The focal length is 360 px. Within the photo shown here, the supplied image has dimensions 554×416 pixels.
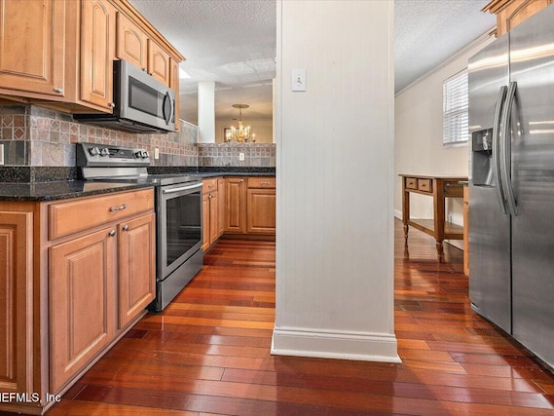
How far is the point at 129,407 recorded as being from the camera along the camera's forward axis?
141 cm

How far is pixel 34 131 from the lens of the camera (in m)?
2.03

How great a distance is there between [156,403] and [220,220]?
310cm

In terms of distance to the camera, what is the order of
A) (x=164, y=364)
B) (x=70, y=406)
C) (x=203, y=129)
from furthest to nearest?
(x=203, y=129)
(x=164, y=364)
(x=70, y=406)

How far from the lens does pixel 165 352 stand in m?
1.85

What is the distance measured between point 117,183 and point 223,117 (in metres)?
8.79

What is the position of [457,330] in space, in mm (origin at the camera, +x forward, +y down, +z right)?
(2152, 712, 1044)

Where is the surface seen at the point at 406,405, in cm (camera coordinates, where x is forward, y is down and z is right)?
(146, 78, 51)

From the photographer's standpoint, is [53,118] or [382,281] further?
[53,118]

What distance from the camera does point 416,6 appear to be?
329cm

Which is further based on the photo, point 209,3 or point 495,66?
point 209,3

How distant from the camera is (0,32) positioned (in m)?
1.68

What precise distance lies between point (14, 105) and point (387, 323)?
233 cm

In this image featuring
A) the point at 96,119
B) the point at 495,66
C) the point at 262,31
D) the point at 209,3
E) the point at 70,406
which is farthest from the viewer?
the point at 262,31

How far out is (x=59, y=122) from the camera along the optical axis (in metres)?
2.25

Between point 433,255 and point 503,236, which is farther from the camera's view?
point 433,255

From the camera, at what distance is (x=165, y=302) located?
7.88ft

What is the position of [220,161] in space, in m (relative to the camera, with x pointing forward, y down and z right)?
(5.35, -0.69, -0.84)

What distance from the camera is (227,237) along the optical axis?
492 cm

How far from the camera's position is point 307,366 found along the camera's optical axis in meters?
1.74

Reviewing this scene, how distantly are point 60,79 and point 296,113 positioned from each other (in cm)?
127

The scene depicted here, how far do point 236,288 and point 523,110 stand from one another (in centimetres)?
215

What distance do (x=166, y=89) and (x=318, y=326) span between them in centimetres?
245
